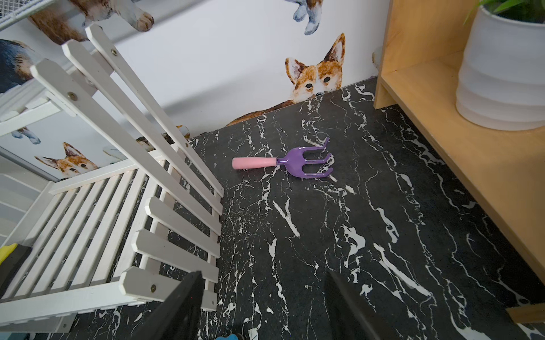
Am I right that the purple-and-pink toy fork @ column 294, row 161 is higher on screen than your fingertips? Yes.
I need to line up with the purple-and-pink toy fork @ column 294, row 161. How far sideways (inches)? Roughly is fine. 2 in right or so.
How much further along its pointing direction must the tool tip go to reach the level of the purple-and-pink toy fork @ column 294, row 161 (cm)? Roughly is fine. Roughly 29 cm ahead of the tips.
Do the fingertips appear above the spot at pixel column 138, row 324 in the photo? Yes.
